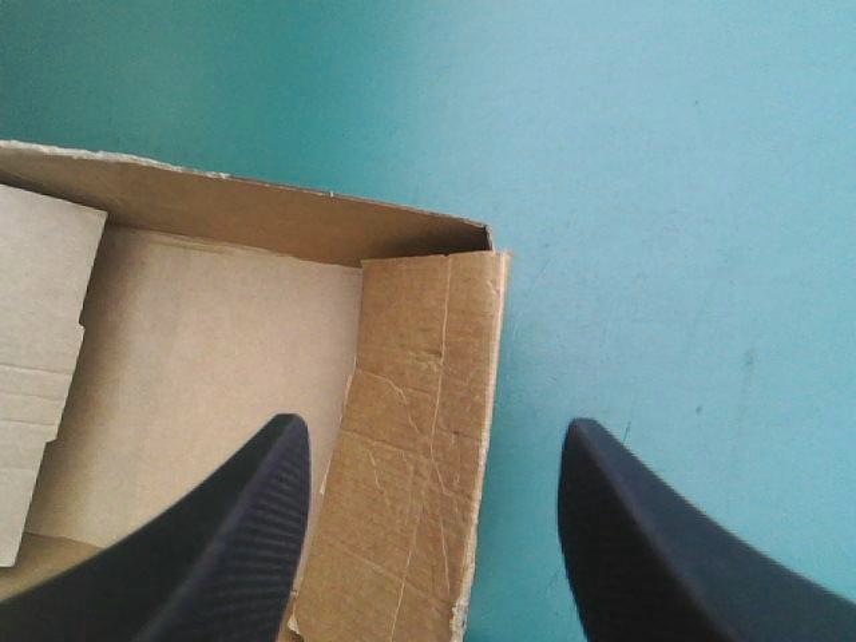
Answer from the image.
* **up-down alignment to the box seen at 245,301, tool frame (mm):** down: 58
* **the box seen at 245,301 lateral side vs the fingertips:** left
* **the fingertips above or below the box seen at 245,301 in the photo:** below
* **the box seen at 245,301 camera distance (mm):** 354
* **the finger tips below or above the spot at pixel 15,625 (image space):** above
